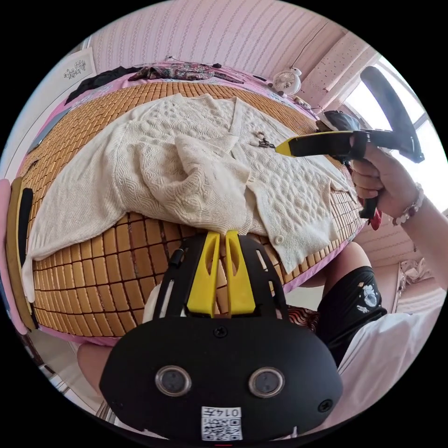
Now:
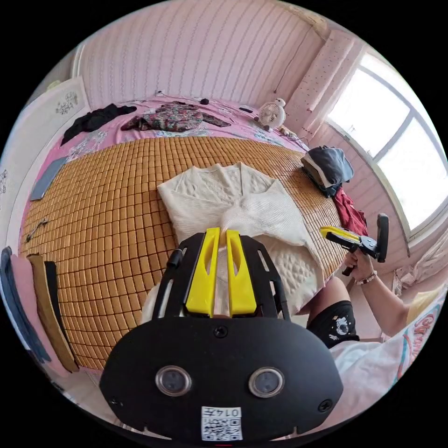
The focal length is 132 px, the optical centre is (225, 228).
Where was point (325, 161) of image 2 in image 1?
[341, 122]
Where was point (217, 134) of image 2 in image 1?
[228, 85]
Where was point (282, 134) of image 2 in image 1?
[296, 102]
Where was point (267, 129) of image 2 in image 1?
[281, 95]
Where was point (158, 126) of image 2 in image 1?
[167, 75]
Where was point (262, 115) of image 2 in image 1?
[276, 81]
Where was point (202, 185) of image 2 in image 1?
[210, 110]
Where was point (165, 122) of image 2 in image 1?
[175, 71]
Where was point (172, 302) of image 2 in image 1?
on the gripper
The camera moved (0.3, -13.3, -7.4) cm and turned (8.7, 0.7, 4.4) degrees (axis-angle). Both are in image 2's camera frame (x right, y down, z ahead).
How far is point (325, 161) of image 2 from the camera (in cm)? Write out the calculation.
In image 1: (341, 122)
Lens distortion: too large to triangulate
Depth by eye ≈ 47.5 cm
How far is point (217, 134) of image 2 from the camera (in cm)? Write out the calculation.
In image 1: (228, 85)
Lens distortion: too large to triangulate
Depth by eye ≈ 57.1 cm
